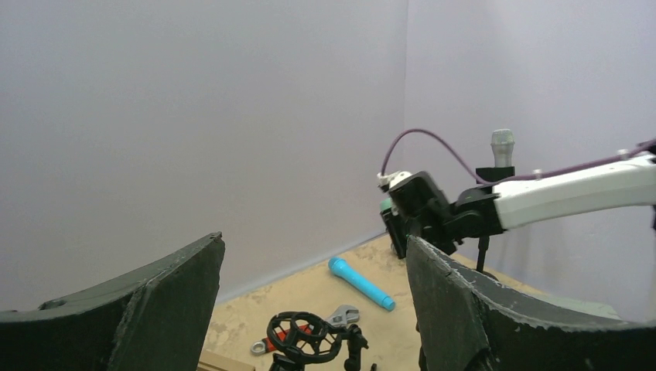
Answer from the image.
Operator: What's the camera's distance to the spot at pixel (352, 90)?
Options: 2063 millimeters | 444 millimeters | 206 millimeters | 957 millimeters
Robot: 957 millimeters
Operator: Depth estimate for the spot at pixel (452, 192), please.
Options: 1036 millimeters | 500 millimeters | 2147 millimeters
Robot: 1036 millimeters
Operator: Tell me how much more distant the spot at pixel (446, 121) is than the spot at pixel (38, 21).
Options: 474 millimeters | 277 millimeters
Robot: 474 millimeters
